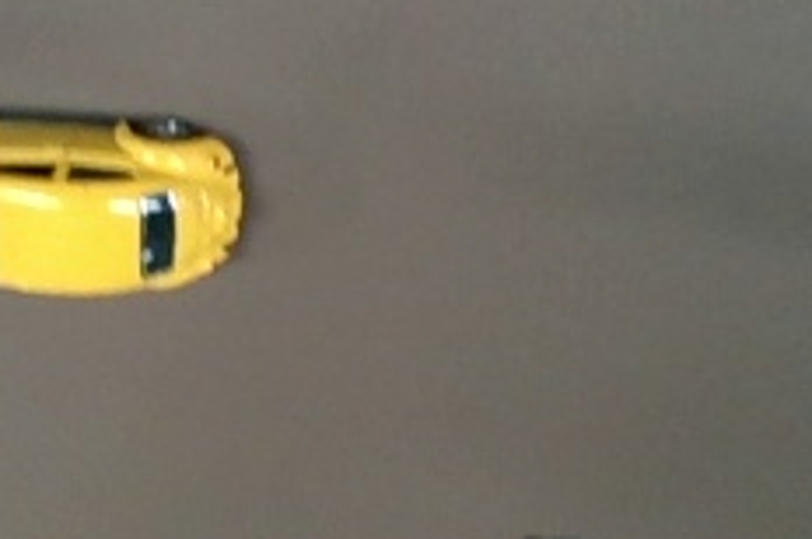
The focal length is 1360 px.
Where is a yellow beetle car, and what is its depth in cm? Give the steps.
Position in the image: (61, 208)
Endpoints: (57, 296), (66, 118)
Apparent span = sqrt((66 - 57)^2 + (296 - 118)^2) = 178 px
Physical span ≈ 5.2 cm
Distance = focal length * physical span / apparent span = 1360 * 5.2 / 178 = 39.7 cm
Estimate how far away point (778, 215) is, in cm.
38.6
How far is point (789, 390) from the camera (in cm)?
40.6
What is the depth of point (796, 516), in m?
0.422
